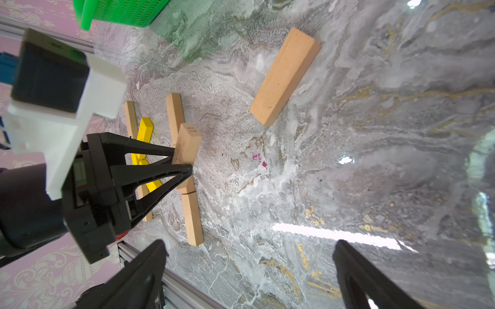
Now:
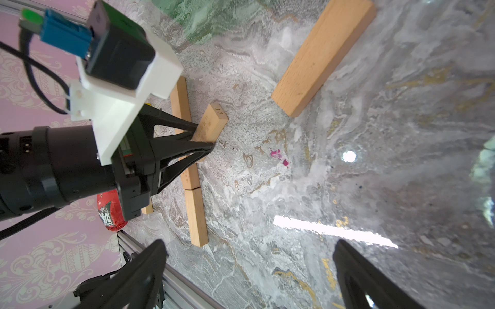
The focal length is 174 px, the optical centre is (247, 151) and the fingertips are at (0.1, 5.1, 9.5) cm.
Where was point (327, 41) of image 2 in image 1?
[287, 66]
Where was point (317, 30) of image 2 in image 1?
[279, 58]
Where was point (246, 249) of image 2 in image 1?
[236, 244]
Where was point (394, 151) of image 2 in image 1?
[341, 150]
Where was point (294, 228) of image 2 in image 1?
[274, 219]
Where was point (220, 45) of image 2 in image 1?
[208, 67]
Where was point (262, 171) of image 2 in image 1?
[246, 173]
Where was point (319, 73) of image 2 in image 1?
[283, 91]
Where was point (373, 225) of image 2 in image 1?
[332, 211]
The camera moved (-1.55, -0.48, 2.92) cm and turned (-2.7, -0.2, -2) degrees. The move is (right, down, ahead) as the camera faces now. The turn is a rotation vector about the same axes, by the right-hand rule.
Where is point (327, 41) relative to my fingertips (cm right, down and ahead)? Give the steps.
Same point in image 1: (287, 66)
Lens distortion: small
Without the rotation = (287, 66) rotated by (2.7, 0.2, 2) degrees = (292, 57)
Disparity in x = 292 - 327 = -35 px
Pixels from centre = 292 - 247 = 45 px
Depth = (focal length * move right - pixels from centre * move ahead) / disparity = (174 * (-1.55) - 45 * 2.92) / (-35) = (-269.7 - 131.4) / (-35) = -401.1 / (-35) = 11.5 cm
Right of the camera: about 5.3 cm
Down from the camera: about -6.8 cm
From the fingertips = (right, down, depth) - fingertips = (5.3, -6.8, 11.5) - (0.1, 5.1, 9.5) = (5.2, -11.9, 2.0) cm
Between the fingers? no
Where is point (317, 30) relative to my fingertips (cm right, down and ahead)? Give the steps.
Same point in image 1: (279, 58)
Lens distortion: small
Without the rotation = (279, 58) rotated by (2.7, 0.2, 2) degrees = (284, 48)
Disparity in x = 284 - 317 = -33 px
Pixels from centre = 284 - 247 = 37 px
Depth = (focal length * move right - pixels from centre * move ahead) / disparity = (174 * (-1.55) - 37 * 2.92) / (-33) = (-269.7 - 108.04) / (-33) = -377.74 / (-33) = 11.4 cm
Right of the camera: about 4.7 cm
Down from the camera: about -7.4 cm
From the fingertips = (right, down, depth) - fingertips = (4.7, -7.4, 11.4) - (0.1, 5.1, 9.5) = (4.6, -12.5, 1.9) cm
Between the fingers? no
